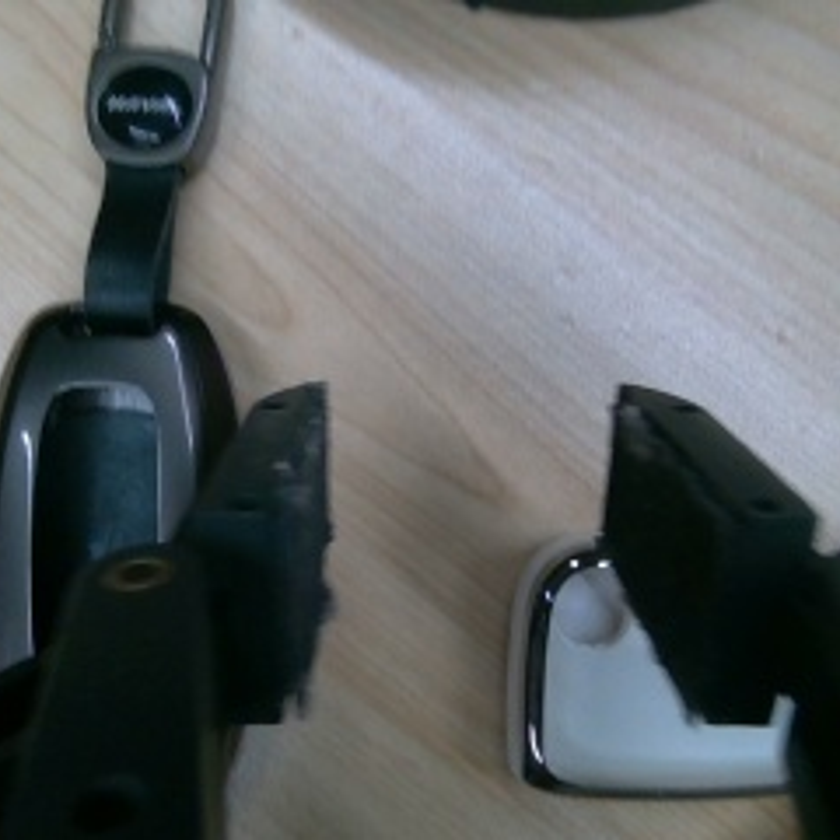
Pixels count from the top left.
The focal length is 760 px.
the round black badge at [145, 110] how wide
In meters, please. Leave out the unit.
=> 0.015
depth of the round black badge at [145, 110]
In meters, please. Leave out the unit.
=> 0.126
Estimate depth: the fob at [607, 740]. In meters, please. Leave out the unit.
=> 0.125
